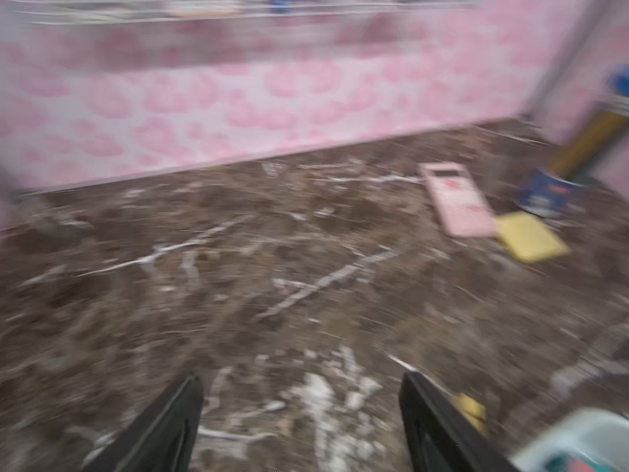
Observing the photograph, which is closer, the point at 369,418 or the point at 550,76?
the point at 369,418

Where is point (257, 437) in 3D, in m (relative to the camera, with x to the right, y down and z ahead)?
(-0.062, 0.204, 0.283)

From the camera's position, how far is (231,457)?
272 millimetres

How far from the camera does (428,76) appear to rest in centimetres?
58.1

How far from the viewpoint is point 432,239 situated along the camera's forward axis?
1.475 feet

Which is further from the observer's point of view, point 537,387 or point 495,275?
point 495,275

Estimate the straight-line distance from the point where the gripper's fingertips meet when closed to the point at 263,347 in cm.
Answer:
26.2

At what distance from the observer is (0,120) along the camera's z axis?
41.4 cm

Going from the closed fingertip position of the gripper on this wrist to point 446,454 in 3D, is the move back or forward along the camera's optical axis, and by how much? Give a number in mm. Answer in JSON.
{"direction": "back", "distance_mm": 20}

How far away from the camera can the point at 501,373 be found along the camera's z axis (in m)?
0.334

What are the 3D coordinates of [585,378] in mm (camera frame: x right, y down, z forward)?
(323, 159, 337)

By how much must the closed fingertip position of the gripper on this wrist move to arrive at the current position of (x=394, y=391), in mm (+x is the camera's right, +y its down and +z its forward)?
(97, 120, 221)

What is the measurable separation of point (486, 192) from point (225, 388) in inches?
21.20

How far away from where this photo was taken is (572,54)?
2.022 ft

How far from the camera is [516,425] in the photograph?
11.96 inches

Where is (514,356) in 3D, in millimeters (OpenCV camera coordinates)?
(250, 141, 347)

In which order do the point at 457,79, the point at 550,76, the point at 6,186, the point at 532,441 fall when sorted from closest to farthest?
the point at 532,441 → the point at 6,186 → the point at 457,79 → the point at 550,76

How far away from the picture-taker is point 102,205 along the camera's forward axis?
18.51 inches

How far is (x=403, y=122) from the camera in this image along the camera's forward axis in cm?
64.6

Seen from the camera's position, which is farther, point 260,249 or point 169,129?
point 169,129

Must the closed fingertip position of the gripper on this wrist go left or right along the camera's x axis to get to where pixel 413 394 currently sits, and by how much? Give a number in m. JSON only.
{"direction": "right", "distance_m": 0.039}

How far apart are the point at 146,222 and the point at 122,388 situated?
25.2 centimetres

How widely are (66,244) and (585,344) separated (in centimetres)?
77.2

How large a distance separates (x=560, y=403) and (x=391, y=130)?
543 millimetres

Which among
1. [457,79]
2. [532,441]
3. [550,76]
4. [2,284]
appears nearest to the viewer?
[532,441]

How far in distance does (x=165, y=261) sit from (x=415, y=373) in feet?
1.352

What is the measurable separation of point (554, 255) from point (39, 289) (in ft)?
2.585
